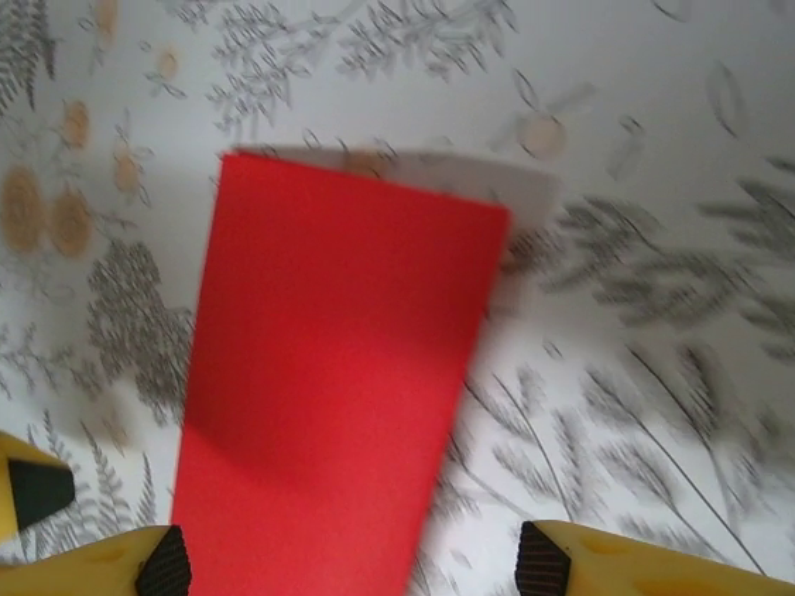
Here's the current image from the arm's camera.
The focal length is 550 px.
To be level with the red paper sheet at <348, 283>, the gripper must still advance 7.4 cm.
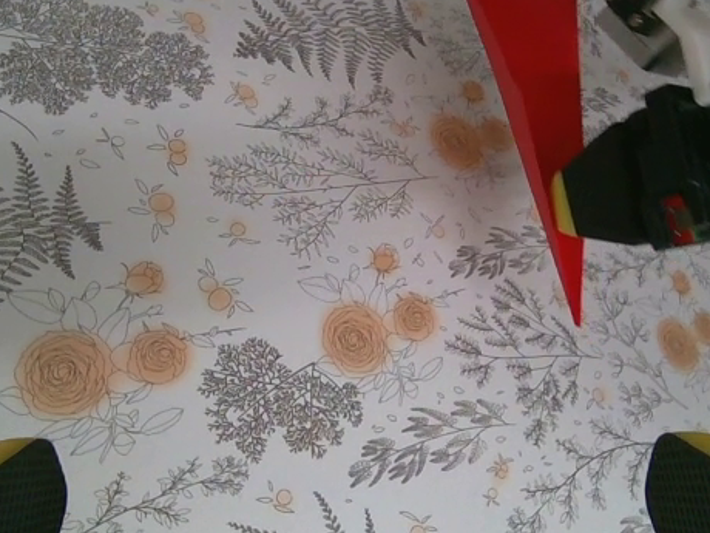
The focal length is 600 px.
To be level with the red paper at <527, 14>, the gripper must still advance 29.0 cm.
